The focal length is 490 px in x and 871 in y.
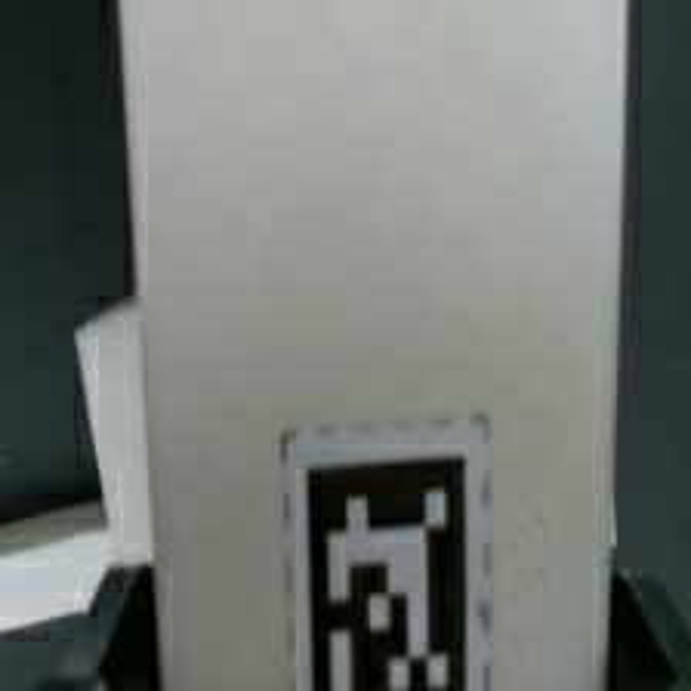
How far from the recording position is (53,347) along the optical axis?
0.244 meters

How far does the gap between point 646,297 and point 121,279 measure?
26.6cm

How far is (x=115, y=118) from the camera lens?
23.6cm

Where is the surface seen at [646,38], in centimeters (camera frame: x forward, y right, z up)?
(24.0, 14.5, 8.3)

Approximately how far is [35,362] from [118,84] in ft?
0.292

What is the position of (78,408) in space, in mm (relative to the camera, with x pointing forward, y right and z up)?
(246, -137, -19)

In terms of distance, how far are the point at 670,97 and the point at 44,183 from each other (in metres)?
0.309

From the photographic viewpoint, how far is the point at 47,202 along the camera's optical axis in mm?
238

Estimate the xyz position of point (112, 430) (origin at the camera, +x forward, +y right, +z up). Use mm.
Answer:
(119, -58, -12)

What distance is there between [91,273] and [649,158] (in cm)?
28.0

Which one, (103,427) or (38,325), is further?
(38,325)

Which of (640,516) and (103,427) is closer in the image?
(103,427)

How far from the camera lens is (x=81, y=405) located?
0.246m

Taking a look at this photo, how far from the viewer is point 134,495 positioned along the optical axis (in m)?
0.120

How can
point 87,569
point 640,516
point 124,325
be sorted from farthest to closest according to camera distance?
point 640,516 > point 87,569 > point 124,325

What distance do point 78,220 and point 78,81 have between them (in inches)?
1.46

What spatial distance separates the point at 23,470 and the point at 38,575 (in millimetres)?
39

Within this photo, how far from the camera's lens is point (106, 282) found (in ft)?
0.795

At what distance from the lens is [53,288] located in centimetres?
24.2

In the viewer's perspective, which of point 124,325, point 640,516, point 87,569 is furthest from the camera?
point 640,516

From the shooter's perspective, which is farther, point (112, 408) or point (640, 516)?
point (640, 516)

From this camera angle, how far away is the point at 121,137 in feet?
0.776

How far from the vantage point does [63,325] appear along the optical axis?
243 mm
